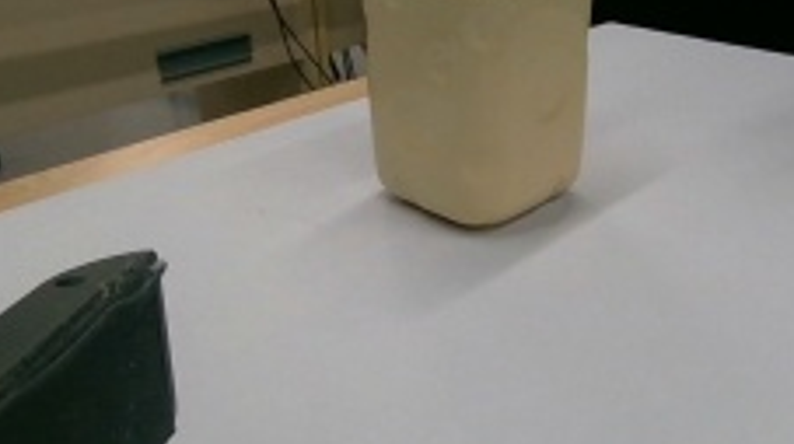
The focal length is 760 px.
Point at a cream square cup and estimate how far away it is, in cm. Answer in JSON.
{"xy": [480, 47], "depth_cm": 30.1}
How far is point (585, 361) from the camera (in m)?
0.26
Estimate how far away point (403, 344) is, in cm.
27.3
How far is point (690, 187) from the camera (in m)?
0.39
